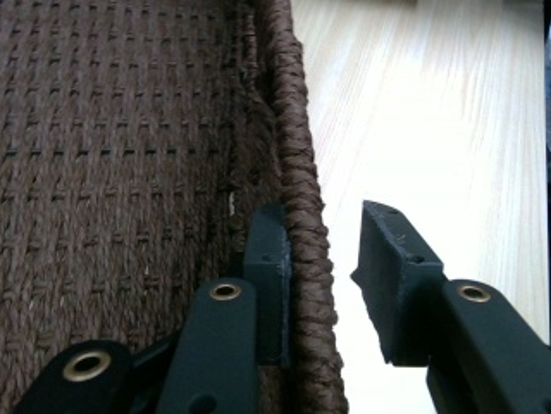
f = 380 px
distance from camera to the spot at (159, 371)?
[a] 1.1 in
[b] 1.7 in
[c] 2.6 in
c
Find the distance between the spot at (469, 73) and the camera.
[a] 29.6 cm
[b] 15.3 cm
a
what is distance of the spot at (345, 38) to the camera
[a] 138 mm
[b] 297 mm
b
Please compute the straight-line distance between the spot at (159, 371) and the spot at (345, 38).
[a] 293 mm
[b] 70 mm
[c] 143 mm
a
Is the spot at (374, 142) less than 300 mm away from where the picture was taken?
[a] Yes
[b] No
a
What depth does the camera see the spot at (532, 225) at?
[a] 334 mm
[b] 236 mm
b
